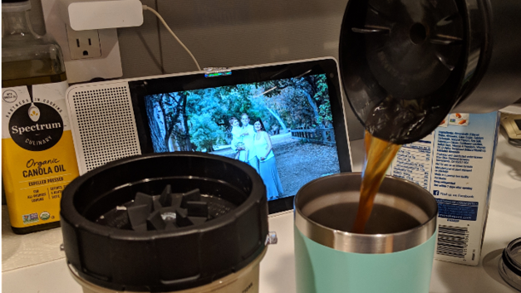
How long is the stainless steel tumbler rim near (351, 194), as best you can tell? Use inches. 3.5 inches.
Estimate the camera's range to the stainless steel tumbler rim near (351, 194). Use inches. 20.3 inches.
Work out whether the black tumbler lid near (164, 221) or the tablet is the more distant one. The tablet.
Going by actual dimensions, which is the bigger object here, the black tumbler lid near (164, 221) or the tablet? The tablet.
